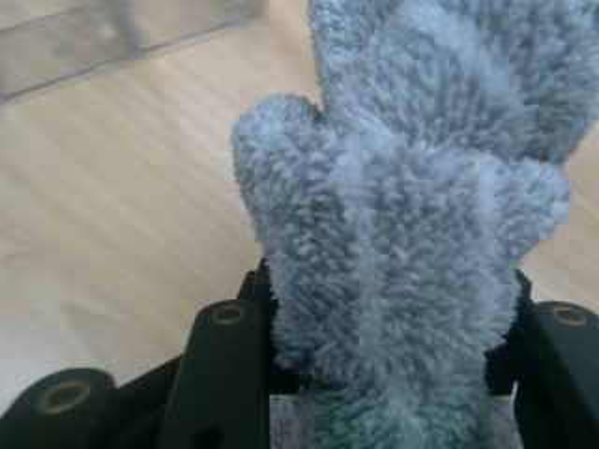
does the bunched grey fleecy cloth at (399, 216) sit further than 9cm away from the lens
No
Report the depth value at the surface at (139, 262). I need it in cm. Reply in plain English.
The depth of the surface at (139, 262) is 21.0cm.
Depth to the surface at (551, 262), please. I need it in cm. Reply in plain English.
The photo places the surface at (551, 262) at a depth of 19.8cm.
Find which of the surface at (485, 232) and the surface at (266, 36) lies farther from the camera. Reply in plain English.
Checking the surface at (485, 232) against the surface at (266, 36), the farther from the camera turns out to be the surface at (266, 36).
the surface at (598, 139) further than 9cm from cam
Yes
